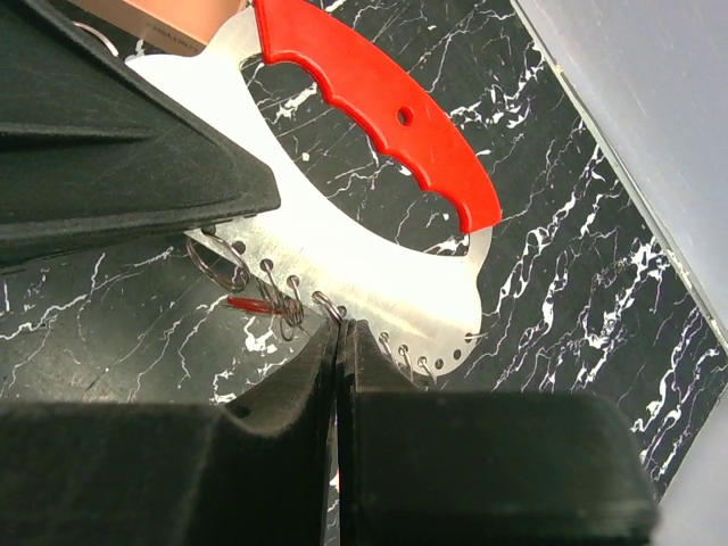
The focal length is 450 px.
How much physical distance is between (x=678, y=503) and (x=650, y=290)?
587mm

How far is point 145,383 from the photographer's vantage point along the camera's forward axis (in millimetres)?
308

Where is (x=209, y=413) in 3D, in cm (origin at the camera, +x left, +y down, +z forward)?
(1.3, 1.2, 3.8)

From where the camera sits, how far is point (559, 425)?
0.03 m

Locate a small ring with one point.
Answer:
(324, 300)

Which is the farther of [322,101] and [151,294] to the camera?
[322,101]

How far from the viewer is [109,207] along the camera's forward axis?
4.04 inches

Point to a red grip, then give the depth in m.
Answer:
(375,114), 0.149 m

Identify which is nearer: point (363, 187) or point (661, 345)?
point (363, 187)

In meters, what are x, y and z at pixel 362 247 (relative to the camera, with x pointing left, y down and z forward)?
(0.001, -0.010, 0.150)

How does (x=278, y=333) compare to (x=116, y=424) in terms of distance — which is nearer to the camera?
(x=116, y=424)

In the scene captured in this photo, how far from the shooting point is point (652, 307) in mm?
527

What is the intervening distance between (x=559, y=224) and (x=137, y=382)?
0.41m

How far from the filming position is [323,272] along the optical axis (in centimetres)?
14.5

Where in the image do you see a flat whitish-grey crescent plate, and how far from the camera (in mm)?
(342,228), 146 mm

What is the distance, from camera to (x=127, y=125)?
0.11 m

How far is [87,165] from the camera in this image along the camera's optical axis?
10.2 cm

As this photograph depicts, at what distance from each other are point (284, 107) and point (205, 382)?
0.697ft

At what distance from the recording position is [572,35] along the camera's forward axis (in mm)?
433

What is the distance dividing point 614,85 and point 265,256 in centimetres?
46.1
